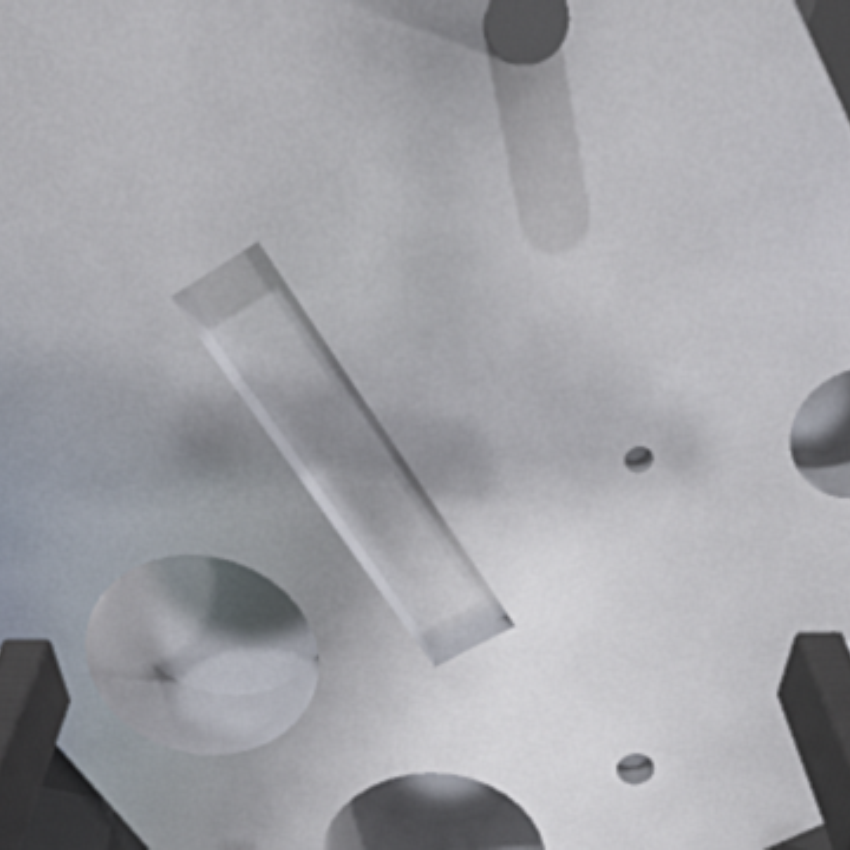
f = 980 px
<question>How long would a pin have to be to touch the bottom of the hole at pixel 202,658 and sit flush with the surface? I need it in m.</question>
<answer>0.018</answer>
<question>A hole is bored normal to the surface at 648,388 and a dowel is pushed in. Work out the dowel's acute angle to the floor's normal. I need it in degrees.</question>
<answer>0</answer>
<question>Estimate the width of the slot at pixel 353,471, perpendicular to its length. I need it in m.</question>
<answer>0.016</answer>
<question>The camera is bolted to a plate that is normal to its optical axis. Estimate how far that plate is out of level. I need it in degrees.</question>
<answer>20</answer>
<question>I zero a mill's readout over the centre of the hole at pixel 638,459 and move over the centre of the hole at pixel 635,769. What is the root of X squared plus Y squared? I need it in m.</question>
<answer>0.059</answer>
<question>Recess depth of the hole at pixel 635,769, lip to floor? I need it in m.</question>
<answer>0.005</answer>
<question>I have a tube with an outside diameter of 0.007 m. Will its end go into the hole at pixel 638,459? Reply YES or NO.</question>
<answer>NO.</answer>
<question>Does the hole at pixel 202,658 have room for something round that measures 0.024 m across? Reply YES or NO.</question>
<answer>YES.</answer>
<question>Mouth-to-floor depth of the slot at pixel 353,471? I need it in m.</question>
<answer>0.005</answer>
